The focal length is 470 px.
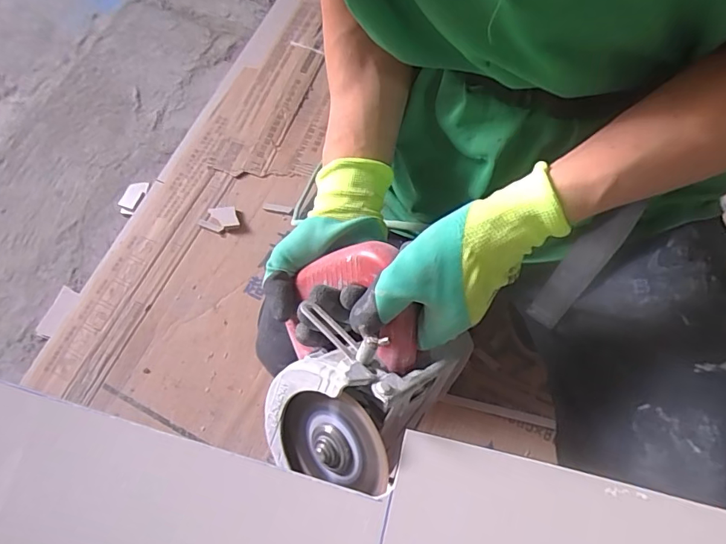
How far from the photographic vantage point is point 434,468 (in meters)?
0.311

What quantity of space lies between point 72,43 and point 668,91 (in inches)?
42.29

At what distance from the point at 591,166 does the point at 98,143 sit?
0.865m

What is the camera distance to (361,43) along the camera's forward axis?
39.8 cm

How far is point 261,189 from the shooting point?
796 millimetres

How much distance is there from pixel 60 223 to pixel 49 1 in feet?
1.684

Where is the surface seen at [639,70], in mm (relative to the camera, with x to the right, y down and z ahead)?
(179, -131, 325)

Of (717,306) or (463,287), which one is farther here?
(717,306)

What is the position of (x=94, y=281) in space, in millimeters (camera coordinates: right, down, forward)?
(-442, 15, 729)

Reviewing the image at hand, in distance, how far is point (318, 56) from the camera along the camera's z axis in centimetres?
87.7

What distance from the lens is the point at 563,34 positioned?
0.904 feet

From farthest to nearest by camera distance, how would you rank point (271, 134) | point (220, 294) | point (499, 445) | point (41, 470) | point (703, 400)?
point (271, 134) → point (220, 294) → point (499, 445) → point (703, 400) → point (41, 470)

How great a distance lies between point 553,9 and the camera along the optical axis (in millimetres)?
256

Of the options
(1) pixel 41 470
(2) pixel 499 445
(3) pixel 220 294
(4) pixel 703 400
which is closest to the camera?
(1) pixel 41 470

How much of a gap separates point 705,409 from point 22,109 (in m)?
1.112

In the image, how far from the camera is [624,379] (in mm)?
387

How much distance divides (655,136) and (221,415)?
61.2cm

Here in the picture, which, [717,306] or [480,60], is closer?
[480,60]

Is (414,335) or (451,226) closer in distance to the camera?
(451,226)

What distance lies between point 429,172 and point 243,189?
0.440 meters

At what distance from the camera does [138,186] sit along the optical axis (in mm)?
823

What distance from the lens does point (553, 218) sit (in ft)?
1.001

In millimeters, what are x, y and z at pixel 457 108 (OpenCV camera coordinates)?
(79, -139, 407)
